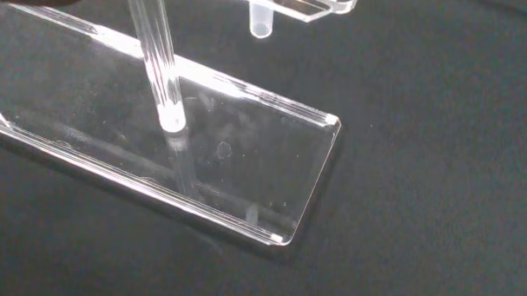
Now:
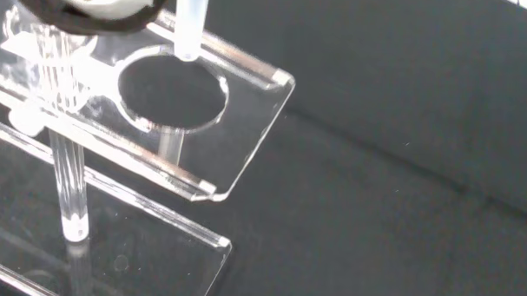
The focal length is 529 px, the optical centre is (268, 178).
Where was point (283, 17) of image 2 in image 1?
out of view
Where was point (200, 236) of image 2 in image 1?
[304, 116]
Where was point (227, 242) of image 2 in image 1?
[335, 119]
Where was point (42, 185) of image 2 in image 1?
[131, 77]
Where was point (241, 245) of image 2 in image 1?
[350, 123]
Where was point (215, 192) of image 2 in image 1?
[338, 0]
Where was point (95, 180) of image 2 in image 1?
[185, 68]
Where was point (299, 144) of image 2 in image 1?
[407, 1]
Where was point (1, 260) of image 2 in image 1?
[102, 158]
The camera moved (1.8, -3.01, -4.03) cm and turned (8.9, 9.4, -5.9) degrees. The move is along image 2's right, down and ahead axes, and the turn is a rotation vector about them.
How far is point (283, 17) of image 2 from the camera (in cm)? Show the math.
Same point in image 1: out of view, so can't triangulate
Estimated depth ≈ 55.7 cm
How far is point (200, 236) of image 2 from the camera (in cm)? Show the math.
Same point in image 1: (304, 116)
Lens distortion: small
With the camera's turn undone = (304, 116) rotated by (-8.9, -9.4, 5.9) degrees = (219, 198)
Shift in y = 198 - 236 = -38 px
Pixels from centre = 198 - 178 = 20 px
Depth = (focal length * move down - pixels from centre * move ahead) / shift = (529 * (-3.01) - 20 * (-4.03)) / (-38) = (-1592.29 - (-80.6)) / (-38) = -1511.69 / (-38) = 39.8 cm
